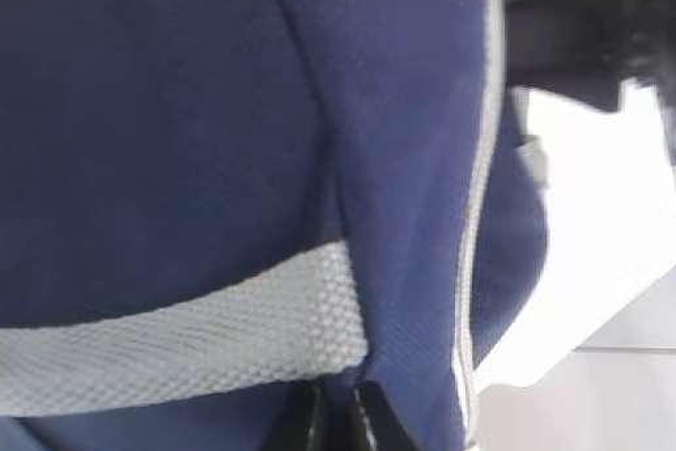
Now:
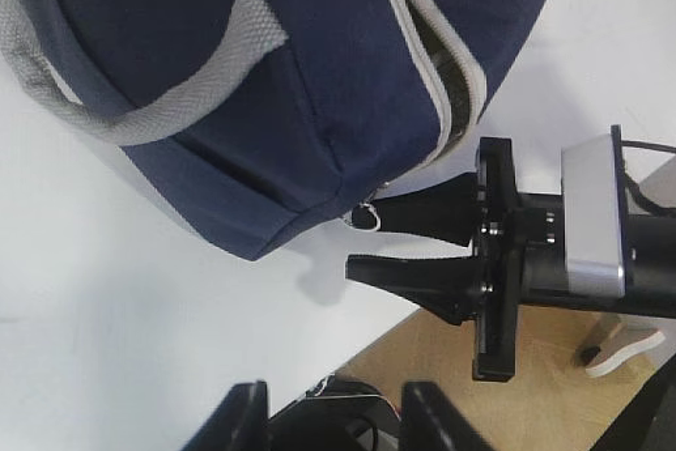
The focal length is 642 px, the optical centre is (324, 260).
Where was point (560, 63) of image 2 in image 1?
[550, 229]
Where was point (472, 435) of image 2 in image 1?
on the gripper
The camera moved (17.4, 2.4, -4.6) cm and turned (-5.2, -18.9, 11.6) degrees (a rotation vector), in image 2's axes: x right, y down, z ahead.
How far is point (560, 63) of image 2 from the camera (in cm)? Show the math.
In image 1: (550, 229)
Lens distortion: small
Corrected for the turn = (550, 229) rotated by (5.2, 18.9, -11.6) degrees = (814, 79)
Disparity in x = 814 - 560 = 254 px
Pixels from centre = 814 - 324 = 490 px
Depth = (focal length × move right - pixels from centre × move ahead) / disparity = (642 × 17.4 - 490 × (-4.6)) / 254 = (11170.8 - (-2254)) / 254 = 13424.8 / 254 = 52.9 cm
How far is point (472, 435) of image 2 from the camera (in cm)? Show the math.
In image 1: it moves with the camera, so can't triangulate
Estimated depth ≈ 9.6 cm
